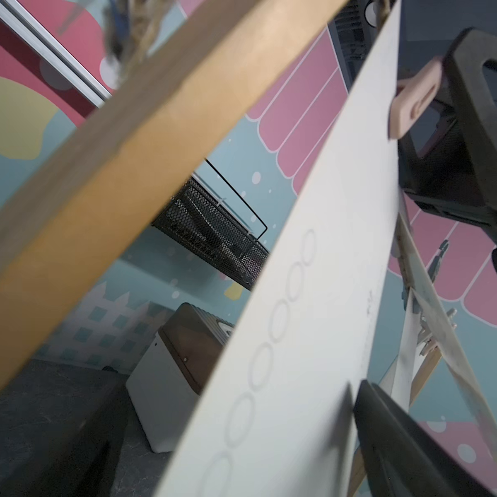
Operator: What's the fingertip-to-target distance if the target is the pinkish clothespin? (in mm) Digits only.
Robot: 143
